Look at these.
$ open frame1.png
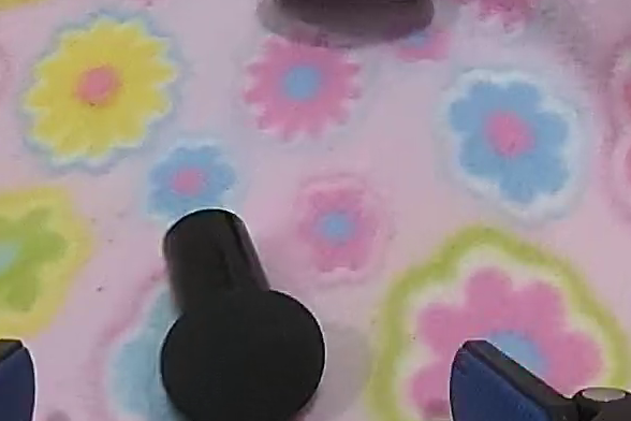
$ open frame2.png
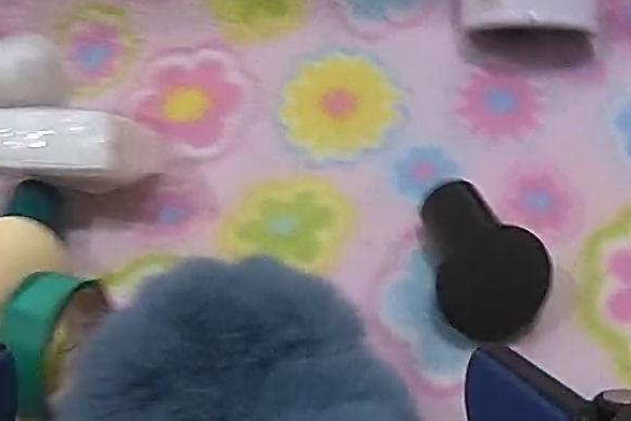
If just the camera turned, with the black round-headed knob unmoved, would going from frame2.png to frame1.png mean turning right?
yes

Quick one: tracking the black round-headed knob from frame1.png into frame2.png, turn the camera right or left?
right

